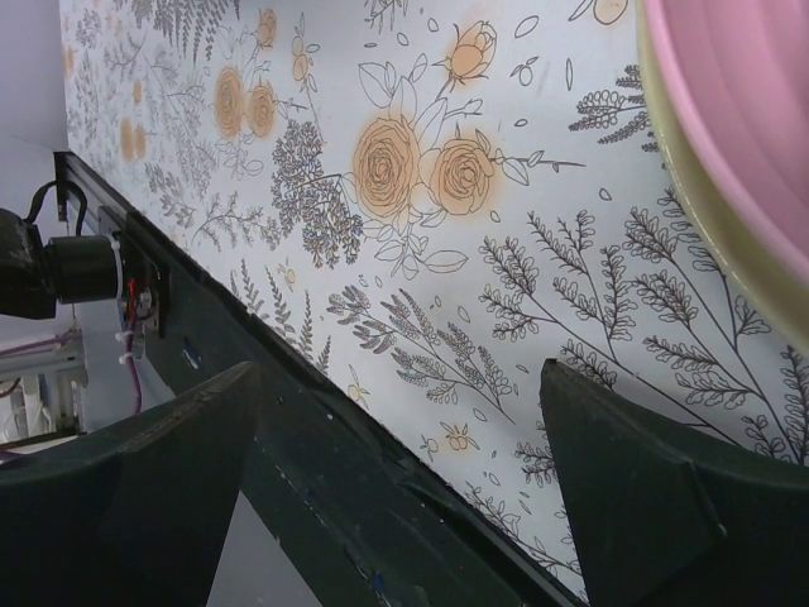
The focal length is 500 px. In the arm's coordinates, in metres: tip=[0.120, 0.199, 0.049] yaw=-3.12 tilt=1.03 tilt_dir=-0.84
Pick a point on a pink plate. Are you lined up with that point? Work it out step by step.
Pink plate: pixel (731, 56)
Going straight down, the gripper lands at: (482, 351)
Gap right in the image ≈ 0.077 m
Gap up in the image ≈ 0.074 m
Image right, in the arm's axes = (cos(yaw), sin(yaw)) = (cos(-3.12), sin(-3.12)) = (-1.000, -0.022)
Image up, in the arm's axes = (-sin(yaw), cos(yaw)) = (0.022, -1.000)
Move = gap right · image right + gap up · image up = 0.077 · (-1.000, -0.022) + 0.074 · (0.022, -1.000) = (-0.075, -0.076) m
Goal = tip + move = (0.120, 0.199) + (-0.075, -0.076) = (0.045, 0.123) m
Distance to move = √((-0.075)² + (-0.076)²) = 0.107 m
Lined up (within 0.02 m)? 0.107 ≥ 0.02, so no
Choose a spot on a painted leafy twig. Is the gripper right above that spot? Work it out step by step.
Painted leafy twig: pixel (439, 361)
Going straight down, the gripper lands at: (482, 351)
Gap right in the image ≈ -0.021 m
Gap up in the image ≈ -0.008 m
Image right, in the arm's axes = (cos(yaw), sin(yaw)) = (cos(-3.12), sin(-3.12)) = (-1.000, -0.022)
Image up, in the arm's axes = (-sin(yaw), cos(yaw)) = (0.022, -1.000)
Move = gap right · image right + gap up · image up = -0.021 · (-1.000, -0.022) + (-0.008) · (0.022, -1.000) = (0.021, 0.008) m
Goal = tip + move = (0.120, 0.199) + (0.021, 0.008) = (0.141, 0.207) m
Distance to move = √(0.021² + 0.008²) = 0.022 m
Lined up (within 0.02 m)? 0.022 ≥ 0.02, so no
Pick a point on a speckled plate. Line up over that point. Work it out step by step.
Speckled plate: pixel (774, 291)
Going straight down, the gripper lands at: (482, 351)
Gap right in the image ≈ 0.085 m
Gap up in the image ≈ 0.031 m
Image right, in the arm's axes = (cos(yaw), sin(yaw)) = (cos(-3.12), sin(-3.12)) = (-1.000, -0.022)
Image up, in the arm's axes = (-sin(yaw), cos(yaw)) = (0.022, -1.000)
Move = gap right · image right + gap up · image up = 0.085 · (-1.000, -0.022) + 0.031 · (0.022, -1.000) = (-0.084, -0.033) m
Goal = tip + move = (0.120, 0.199) + (-0.084, -0.033) = (0.036, 0.166) m
Distance to move = √((-0.084)² + (-0.033)²) = 0.090 m
Lined up to begin with (within 0.02 m)? 0.090 ≥ 0.02, so no
